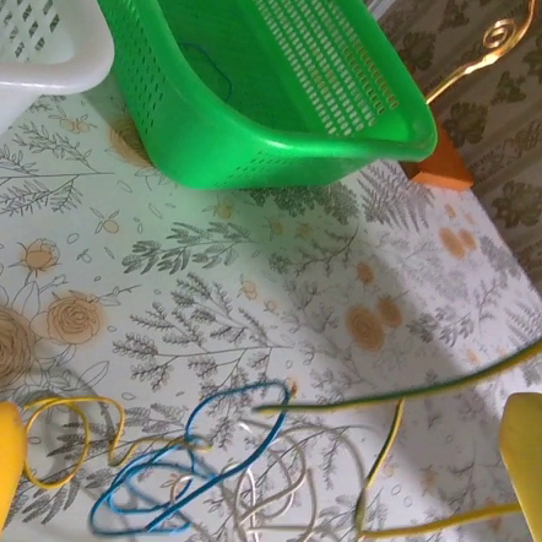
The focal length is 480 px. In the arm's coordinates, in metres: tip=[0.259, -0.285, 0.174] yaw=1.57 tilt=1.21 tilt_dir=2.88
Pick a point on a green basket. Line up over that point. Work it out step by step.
Green basket: at (285, 150)
Going straight down, the gripper lands at: (48, 528)
Offset right in the image ≈ 0.057 m
Offset up in the image ≈ 0.173 m
Image right, in the arm's axes = (cos(yaw), sin(yaw)) = (cos(1.57), sin(1.57)) = (0.001, 1.000)
Image up, in the arm's axes = (-sin(yaw), cos(yaw)) = (-1.000, 0.001)
Move = offset right × image right + offset up × image up = 0.057 × (0.001, 1.000) + 0.173 × (-1.000, 0.001) = (-0.173, 0.057) m
New position = tip + move = (0.259, -0.285) + (-0.173, 0.057) = (0.086, -0.228) m
Distance to move = √((-0.173)² + 0.057²) = 0.182 m
Lined up before moving (within 0.02 m)? 0.182 ≥ 0.02, so no
